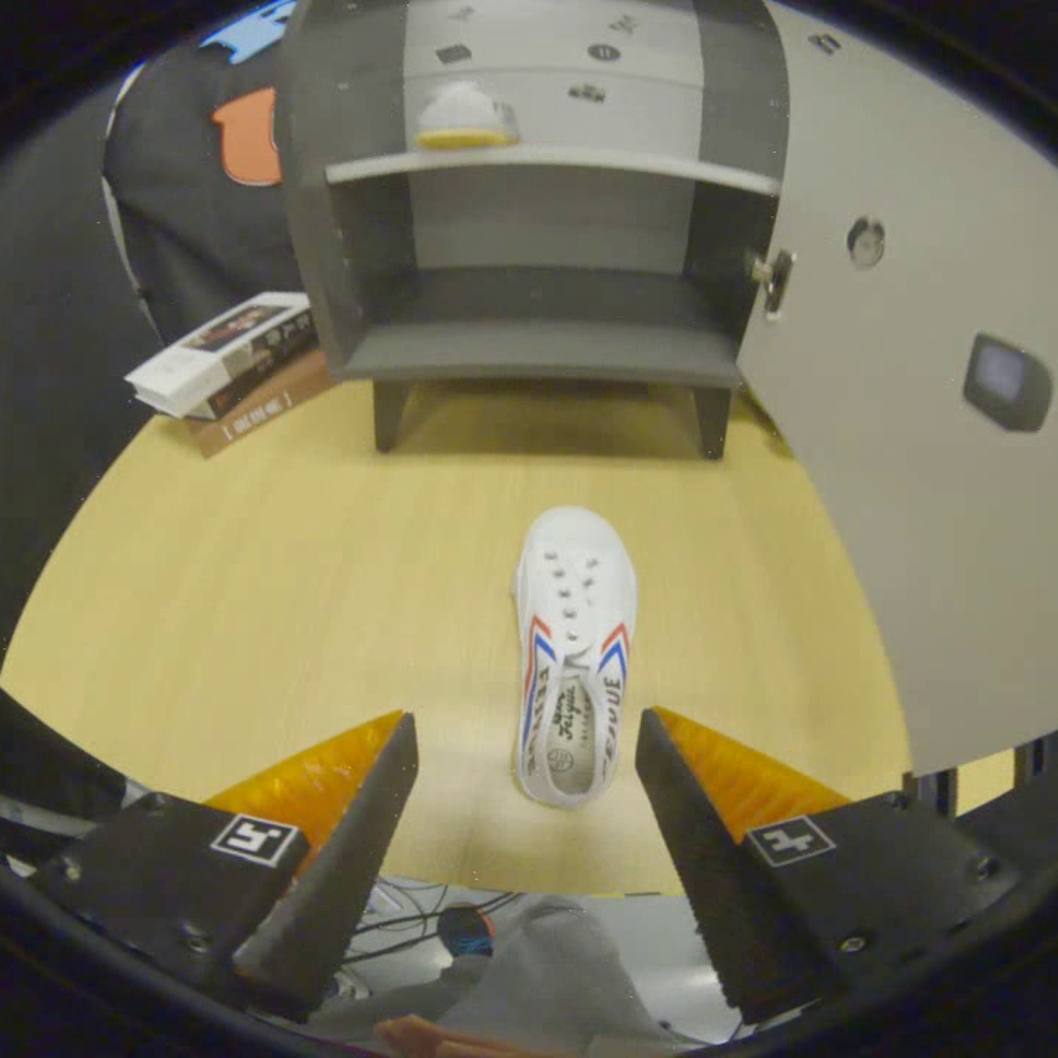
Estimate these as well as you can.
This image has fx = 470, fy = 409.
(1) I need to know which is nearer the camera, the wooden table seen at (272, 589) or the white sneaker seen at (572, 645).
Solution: Between the wooden table seen at (272, 589) and the white sneaker seen at (572, 645), the one more in the foreground is the white sneaker.
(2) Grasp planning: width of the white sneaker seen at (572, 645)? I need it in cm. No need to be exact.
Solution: The breadth of the white sneaker seen at (572, 645) is about 7 centimetres.
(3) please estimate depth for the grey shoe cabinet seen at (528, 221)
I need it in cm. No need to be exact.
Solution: Measured from the camera, the grey shoe cabinet seen at (528, 221) is 49 centimetres away.
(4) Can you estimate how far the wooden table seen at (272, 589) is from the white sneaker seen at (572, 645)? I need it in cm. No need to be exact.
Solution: A straight line from the white sneaker seen at (572, 645) to the wooden table seen at (272, 589) would be 26 centimetres long.
